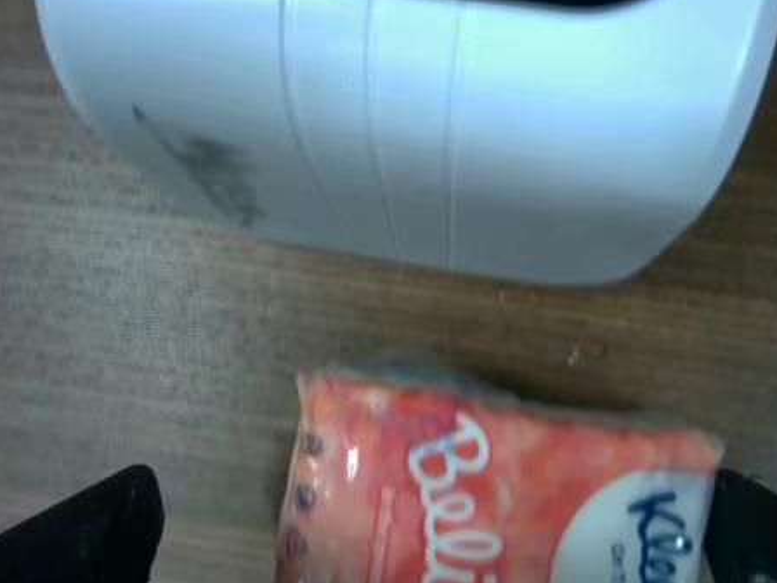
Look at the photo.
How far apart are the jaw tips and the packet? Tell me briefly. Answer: Approximately 1.0 centimeters.
